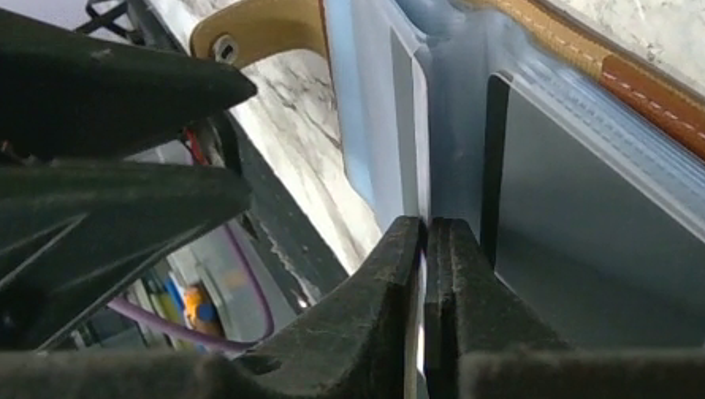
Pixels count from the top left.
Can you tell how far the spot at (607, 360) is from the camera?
33 millimetres
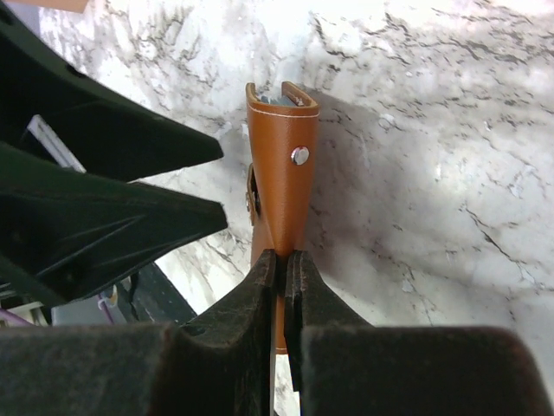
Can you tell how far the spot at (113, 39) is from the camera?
362 millimetres
